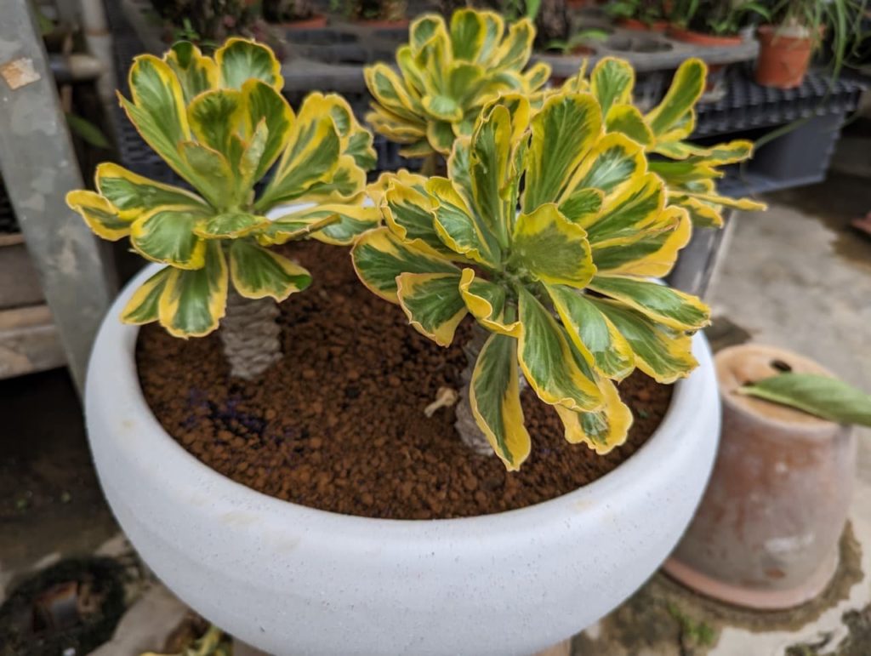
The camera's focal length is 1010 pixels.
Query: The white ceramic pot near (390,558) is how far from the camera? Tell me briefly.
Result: Maybe 61.6 centimeters.
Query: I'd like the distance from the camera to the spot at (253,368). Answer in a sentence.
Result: I'd estimate 75.9 centimeters.
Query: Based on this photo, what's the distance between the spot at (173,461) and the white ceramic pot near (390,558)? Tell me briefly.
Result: Just about 16.1 centimeters.
